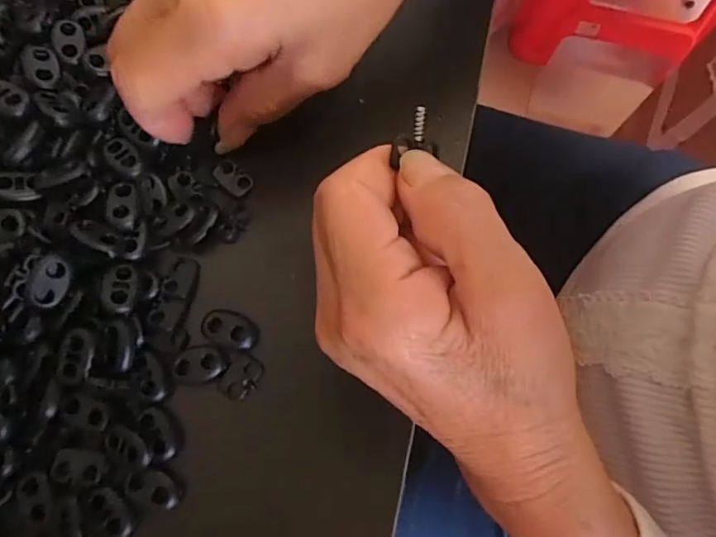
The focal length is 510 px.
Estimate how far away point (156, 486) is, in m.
0.190
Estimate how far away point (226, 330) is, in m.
0.204
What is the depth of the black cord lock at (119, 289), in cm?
20.3
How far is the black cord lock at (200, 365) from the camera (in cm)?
20.4
